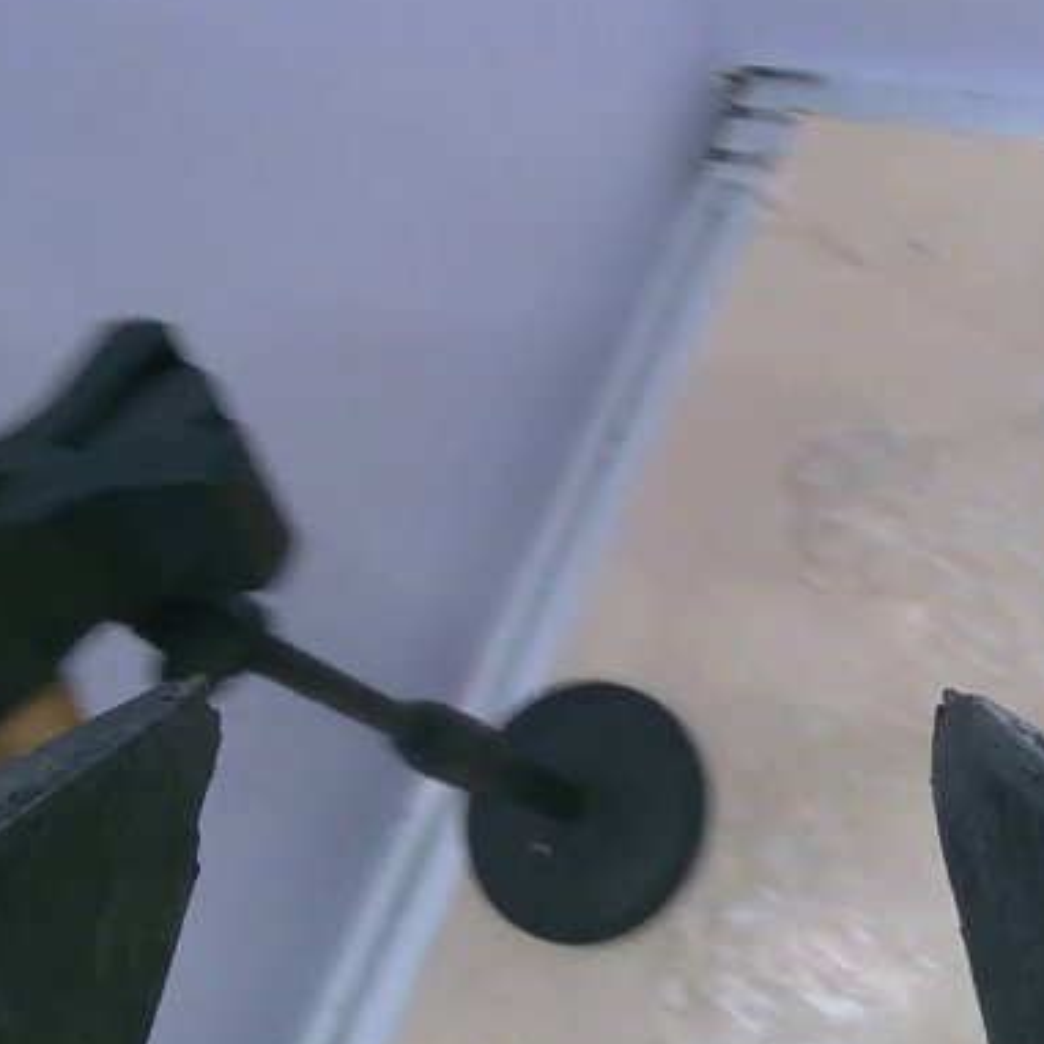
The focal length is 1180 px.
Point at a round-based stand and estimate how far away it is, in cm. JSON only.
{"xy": [576, 878], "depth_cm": 47.7}
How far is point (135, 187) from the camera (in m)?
0.368
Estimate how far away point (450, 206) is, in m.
0.498
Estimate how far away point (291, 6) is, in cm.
40.0
